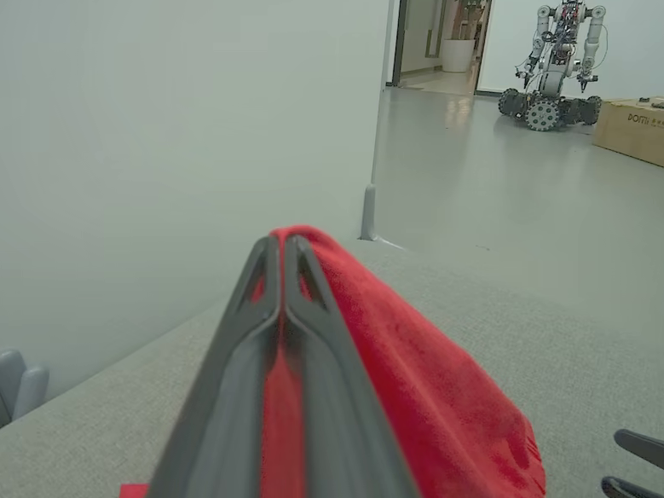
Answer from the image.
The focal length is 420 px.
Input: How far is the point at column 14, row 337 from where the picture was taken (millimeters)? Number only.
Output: 550
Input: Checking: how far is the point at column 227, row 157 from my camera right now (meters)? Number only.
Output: 0.758
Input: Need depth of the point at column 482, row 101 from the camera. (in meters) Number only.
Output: 4.179
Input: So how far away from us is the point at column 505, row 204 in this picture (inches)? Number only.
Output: 85.9
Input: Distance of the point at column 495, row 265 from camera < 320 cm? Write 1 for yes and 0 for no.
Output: 1
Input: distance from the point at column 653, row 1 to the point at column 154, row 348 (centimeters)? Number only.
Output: 397.9
